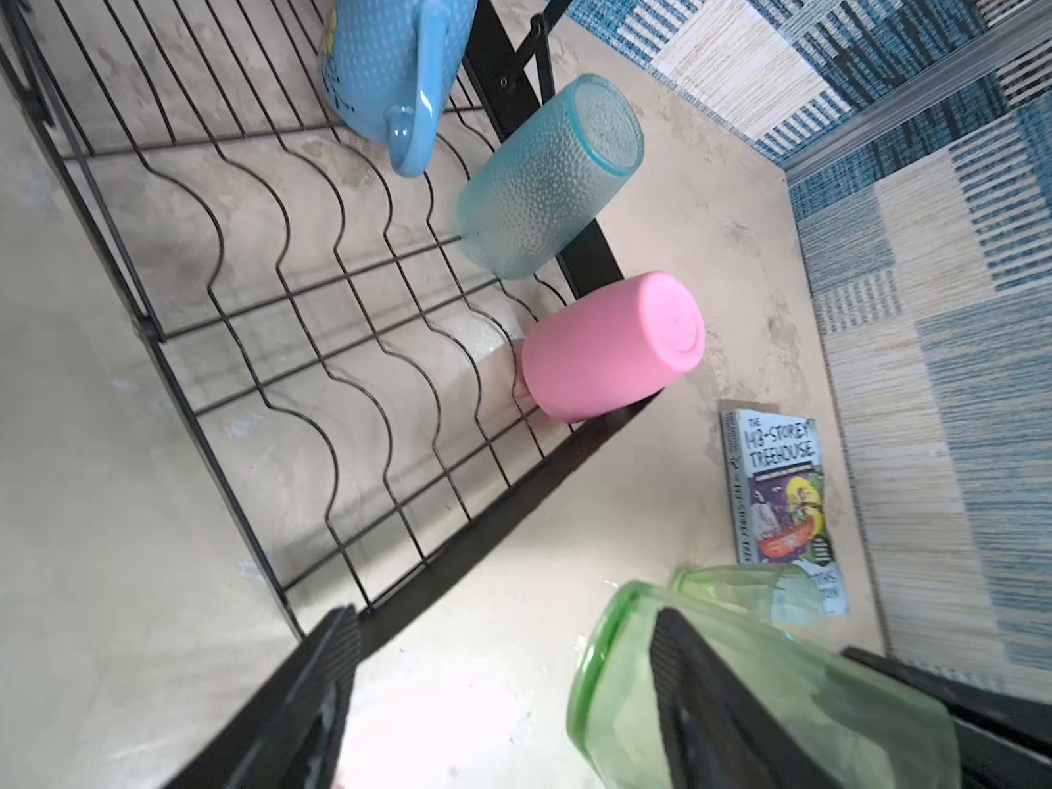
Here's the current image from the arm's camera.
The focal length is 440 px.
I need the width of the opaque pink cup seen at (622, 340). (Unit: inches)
2.8
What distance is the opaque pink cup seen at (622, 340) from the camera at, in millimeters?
258
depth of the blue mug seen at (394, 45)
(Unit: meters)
0.244
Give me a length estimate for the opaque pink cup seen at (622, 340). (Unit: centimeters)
12.2
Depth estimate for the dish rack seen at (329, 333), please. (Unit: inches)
10.3
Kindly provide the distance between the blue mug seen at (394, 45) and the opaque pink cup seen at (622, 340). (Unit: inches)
7.9
